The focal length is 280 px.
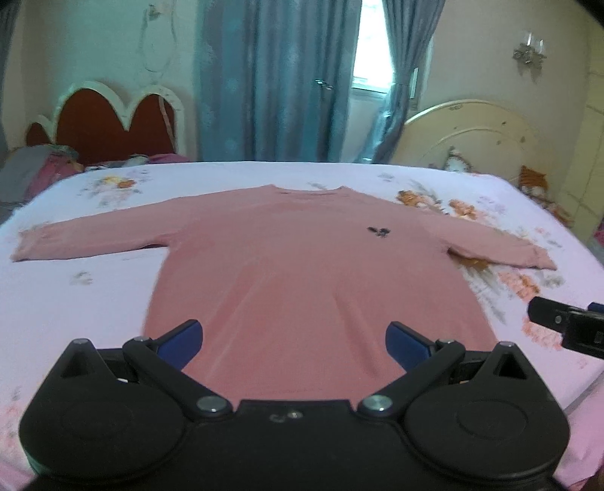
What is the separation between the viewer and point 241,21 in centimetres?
108.5

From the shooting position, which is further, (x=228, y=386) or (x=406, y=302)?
(x=406, y=302)

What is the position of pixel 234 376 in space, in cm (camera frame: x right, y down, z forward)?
(-6.0, 11.8, 25.6)

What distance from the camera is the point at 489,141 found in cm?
154.9

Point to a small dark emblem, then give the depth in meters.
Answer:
[378, 231], 0.532 meters

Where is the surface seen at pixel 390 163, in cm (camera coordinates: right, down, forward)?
(60.1, -58.4, 165.0)

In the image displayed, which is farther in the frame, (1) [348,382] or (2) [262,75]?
(2) [262,75]

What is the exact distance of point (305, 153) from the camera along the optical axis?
5.256 feet

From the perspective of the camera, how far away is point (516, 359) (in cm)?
7.0

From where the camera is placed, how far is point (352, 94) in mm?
1455

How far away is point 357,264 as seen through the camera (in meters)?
0.44

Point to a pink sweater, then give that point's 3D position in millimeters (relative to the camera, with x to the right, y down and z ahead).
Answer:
[313, 272], at (26, 24, 403)

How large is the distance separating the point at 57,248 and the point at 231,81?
133.1cm

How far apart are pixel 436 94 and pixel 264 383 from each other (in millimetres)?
1925

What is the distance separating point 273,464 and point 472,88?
7.045ft

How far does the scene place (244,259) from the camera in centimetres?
40.4

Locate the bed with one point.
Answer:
(76,302)

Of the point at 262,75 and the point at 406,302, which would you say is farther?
the point at 262,75

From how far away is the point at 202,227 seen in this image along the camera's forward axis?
0.47 m

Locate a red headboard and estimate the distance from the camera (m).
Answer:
(110, 128), 1.405 m

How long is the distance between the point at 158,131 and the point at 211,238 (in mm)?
1475
